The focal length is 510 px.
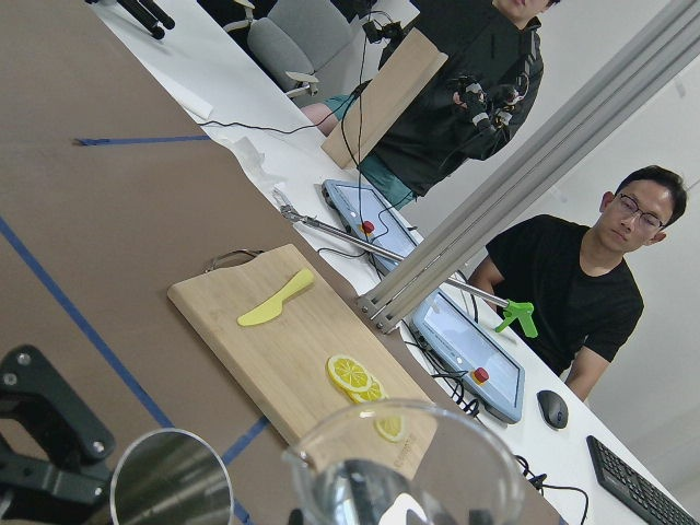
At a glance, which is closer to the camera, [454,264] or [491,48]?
[454,264]

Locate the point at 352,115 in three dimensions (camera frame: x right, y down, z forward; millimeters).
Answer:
(4, -391, 1361)

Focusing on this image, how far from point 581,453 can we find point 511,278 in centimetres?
60.4

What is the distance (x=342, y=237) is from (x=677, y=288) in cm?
199.4

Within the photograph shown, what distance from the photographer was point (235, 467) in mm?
457

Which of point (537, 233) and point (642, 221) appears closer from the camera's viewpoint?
point (642, 221)

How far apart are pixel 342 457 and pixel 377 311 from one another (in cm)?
55.7

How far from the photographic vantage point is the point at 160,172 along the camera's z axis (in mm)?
683

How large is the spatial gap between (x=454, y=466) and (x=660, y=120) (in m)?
2.473

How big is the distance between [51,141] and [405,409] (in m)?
0.566

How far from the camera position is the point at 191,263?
1.977 feet

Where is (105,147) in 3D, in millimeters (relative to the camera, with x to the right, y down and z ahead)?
(-313, -145, 644)

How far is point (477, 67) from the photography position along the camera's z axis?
120.0cm

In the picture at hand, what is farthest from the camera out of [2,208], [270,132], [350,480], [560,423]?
[270,132]

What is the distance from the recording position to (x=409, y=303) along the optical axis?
727 millimetres

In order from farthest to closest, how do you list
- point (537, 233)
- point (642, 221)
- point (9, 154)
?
point (537, 233)
point (642, 221)
point (9, 154)

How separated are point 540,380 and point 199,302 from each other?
3.408 ft

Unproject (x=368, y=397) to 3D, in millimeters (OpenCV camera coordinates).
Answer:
(20, 162, 598)

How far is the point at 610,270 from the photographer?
153.8 centimetres

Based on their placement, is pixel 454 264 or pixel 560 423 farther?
pixel 560 423

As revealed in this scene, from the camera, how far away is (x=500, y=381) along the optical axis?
3.559 ft

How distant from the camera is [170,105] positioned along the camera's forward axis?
817 millimetres

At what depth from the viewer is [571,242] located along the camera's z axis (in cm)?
156.5
